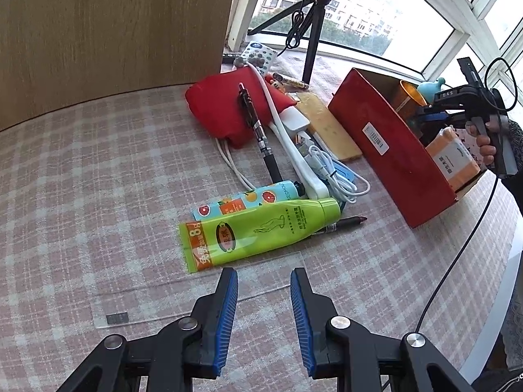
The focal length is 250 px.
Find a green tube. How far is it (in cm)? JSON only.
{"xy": [260, 229], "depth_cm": 22.9}
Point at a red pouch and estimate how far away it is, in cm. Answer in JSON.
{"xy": [212, 99], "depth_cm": 26.9}
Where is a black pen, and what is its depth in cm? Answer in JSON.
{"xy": [253, 123], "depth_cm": 26.6}
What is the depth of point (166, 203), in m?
0.23
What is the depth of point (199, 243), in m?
0.22
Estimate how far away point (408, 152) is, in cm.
29.0
